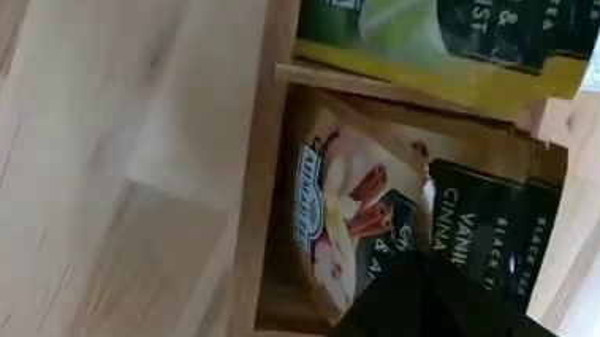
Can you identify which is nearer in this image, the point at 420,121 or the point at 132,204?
the point at 420,121

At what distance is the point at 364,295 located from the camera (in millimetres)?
81

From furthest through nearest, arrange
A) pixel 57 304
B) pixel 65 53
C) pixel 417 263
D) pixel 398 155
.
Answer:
pixel 57 304, pixel 65 53, pixel 398 155, pixel 417 263

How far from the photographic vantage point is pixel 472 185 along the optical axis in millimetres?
113

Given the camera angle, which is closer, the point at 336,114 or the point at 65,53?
the point at 336,114

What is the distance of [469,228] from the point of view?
114 millimetres

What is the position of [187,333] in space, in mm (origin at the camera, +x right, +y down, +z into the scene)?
(-43, 64, 205)

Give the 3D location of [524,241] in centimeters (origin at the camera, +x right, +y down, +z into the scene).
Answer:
(5.2, 1.7, 11.1)

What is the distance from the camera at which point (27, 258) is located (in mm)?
196

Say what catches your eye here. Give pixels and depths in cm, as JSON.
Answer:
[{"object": "cream vanilla-cinnamon packet", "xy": [352, 214], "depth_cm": 12.2}]

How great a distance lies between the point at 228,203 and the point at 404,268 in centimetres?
10.9

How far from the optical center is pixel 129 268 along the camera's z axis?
19.8cm

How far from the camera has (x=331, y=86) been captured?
12.5 centimetres

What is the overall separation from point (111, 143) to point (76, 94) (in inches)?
0.74

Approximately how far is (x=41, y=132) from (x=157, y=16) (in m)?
0.055

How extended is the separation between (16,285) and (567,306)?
8.56 inches

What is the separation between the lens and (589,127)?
0.187 m

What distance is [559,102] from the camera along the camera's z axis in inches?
7.25
